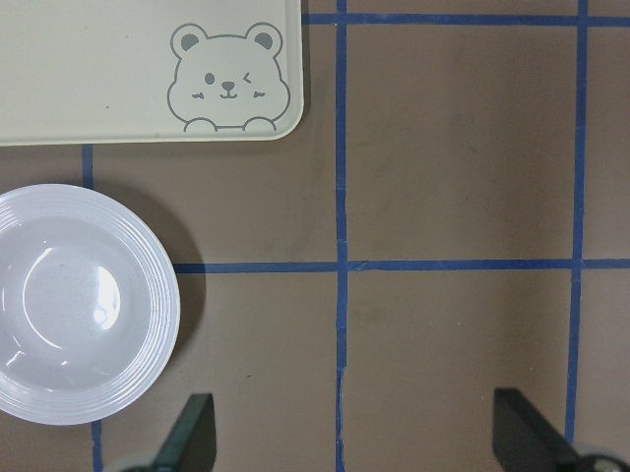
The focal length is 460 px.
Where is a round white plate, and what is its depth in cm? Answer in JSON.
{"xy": [79, 304], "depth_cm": 44.9}
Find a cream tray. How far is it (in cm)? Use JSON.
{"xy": [98, 70], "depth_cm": 43.3}
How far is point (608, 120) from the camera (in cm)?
45.6
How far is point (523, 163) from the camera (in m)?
0.46
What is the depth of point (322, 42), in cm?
44.0
